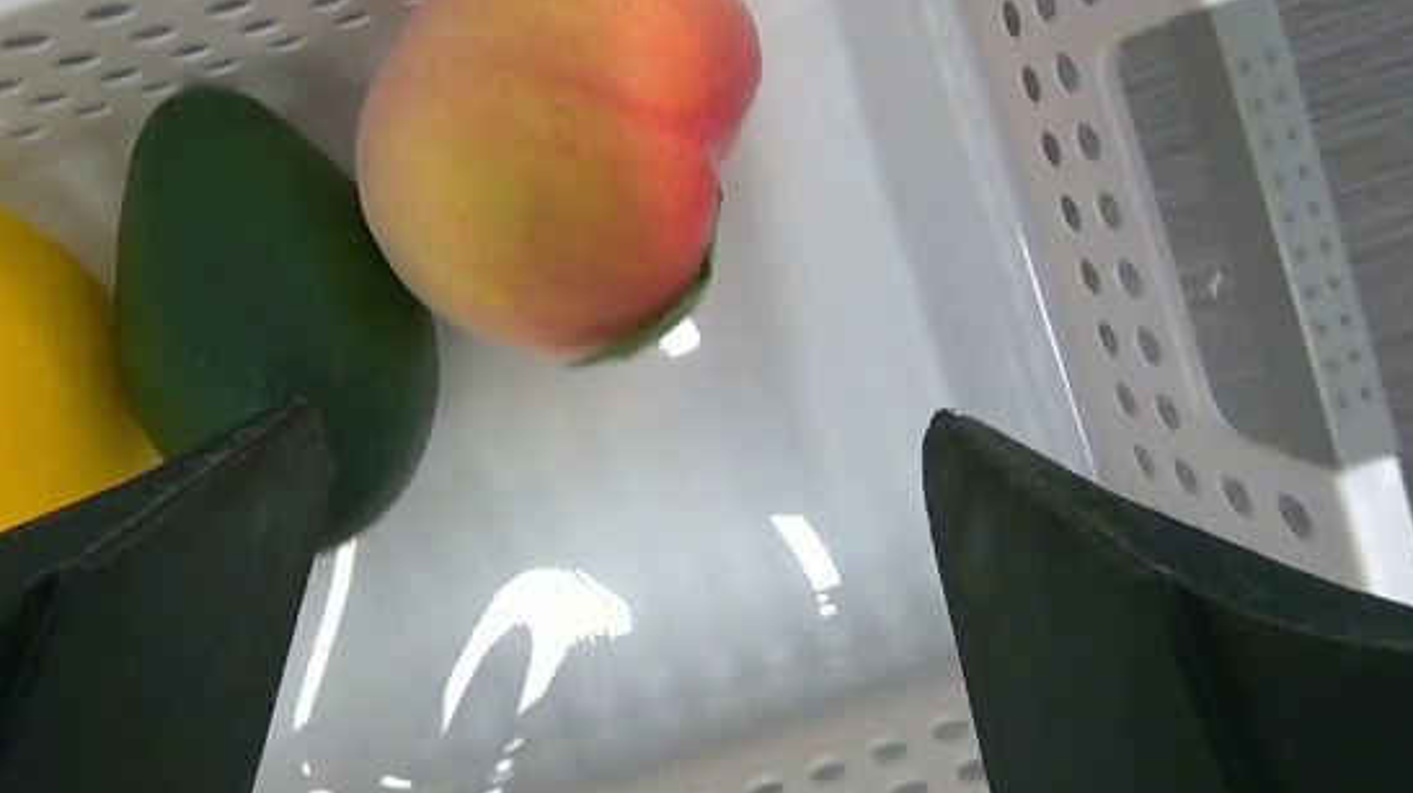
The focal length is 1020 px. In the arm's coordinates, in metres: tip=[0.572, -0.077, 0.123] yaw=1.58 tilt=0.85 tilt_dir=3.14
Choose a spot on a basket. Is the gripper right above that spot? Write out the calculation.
Basket: pixel (634, 672)
Spot straight below the gripper: (622, 369)
Error right in the image ≈ 0.003 m
Error up in the image ≈ -0.075 m
Image right, in the arm's axes = (cos(yaw), sin(yaw)) = (cos(1.58), sin(1.58)) = (-0.009, 1.000)
Image up, in the arm's axes = (-sin(yaw), cos(yaw)) = (-1.000, -0.009)
Move = error right × image right + error up × image up = 0.003 × (-0.009, 1.000) + (-0.075) × (-1.000, -0.009) = (0.075, 0.004) m
Target = tip + move = (0.572, -0.077) + (0.075, 0.004) = (0.647, -0.073) m
Length of the move = √(0.075² + 0.004²) = 0.075 m
Lined up (within 0.02 m)? 0.075 ≥ 0.02, so no
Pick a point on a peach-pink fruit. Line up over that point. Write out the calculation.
Peach-pink fruit: pixel (561, 99)
Spot straight below the gripper: (622, 369)
Error right in the image ≈ -0.011 m
Error up in the image ≈ 0.050 m
Image right, in the arm's axes = (cos(yaw), sin(yaw)) = (cos(1.58), sin(1.58)) = (-0.009, 1.000)
Image up, in the arm's axes = (-sin(yaw), cos(yaw)) = (-1.000, -0.009)
Move = error right × image right + error up × image up = -0.011 × (-0.009, 1.000) + 0.050 × (-1.000, -0.009) = (-0.050, -0.011) m
Target = tip + move = (0.572, -0.077) + (-0.050, -0.011) = (0.522, -0.088) m
Length of the move = √((-0.050)² + (-0.011)²) = 0.051 m
Lined up before the move (within 0.02 m)? 0.051 ≥ 0.02, so no
